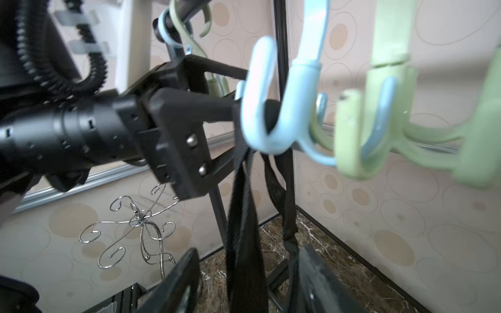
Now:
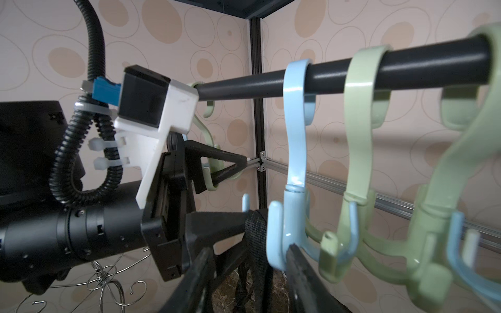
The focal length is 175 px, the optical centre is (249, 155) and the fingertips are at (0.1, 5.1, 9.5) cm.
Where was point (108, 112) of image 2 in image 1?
out of view
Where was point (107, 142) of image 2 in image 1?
[76, 15]
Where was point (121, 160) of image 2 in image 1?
[99, 45]
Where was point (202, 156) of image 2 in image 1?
[206, 70]
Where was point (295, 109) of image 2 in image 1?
out of view
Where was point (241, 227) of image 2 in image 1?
[227, 110]
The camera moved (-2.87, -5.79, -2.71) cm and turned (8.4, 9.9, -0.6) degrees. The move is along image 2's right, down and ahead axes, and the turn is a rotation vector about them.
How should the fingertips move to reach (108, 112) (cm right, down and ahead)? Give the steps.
In image 1: out of view, so can't triangulate
Depth by eye: about 11.7 cm
Right of the camera: about -9.5 cm
Down from the camera: about -2.7 cm
Offset = (right, down, depth) - fingertips = (-9.5, -2.7, 11.7) - (0.1, 5.1, 9.5) = (-9.6, -7.8, 2.2) cm
Between the fingers? no
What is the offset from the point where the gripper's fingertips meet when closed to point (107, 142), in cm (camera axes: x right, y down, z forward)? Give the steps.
In image 1: (76, 15)
Lens distortion: small
Without the rotation = (76, 15) rotated by (-8.4, -9.9, 0.6) degrees = (31, 28)
Disparity in y = 28 - 142 = -114 px
Pixels from centre = 28 - 155 = -127 px
Depth = (focal length * move down - pixels from centre * move ahead) / disparity = (175 * (-5.79) - (-127) * (-2.71)) / (-114) = (-1013.25 - 344.17) / (-114) = -1357.42 / (-114) = 11.9 cm
Right of the camera = (x - centre x) * depth / focal length = (107 - 249) * 11.9 / 175 = -9.7 cm
Down from the camera = (y - centre y) * depth / focal length = (142 - 155) * 11.9 / 175 = -0.9 cm
Offset = (right, down, depth) - fingertips = (-9.7, -0.9, 11.9) - (0.1, 5.1, 9.5) = (-9.8, -6.0, 2.4) cm
Between the fingers? no
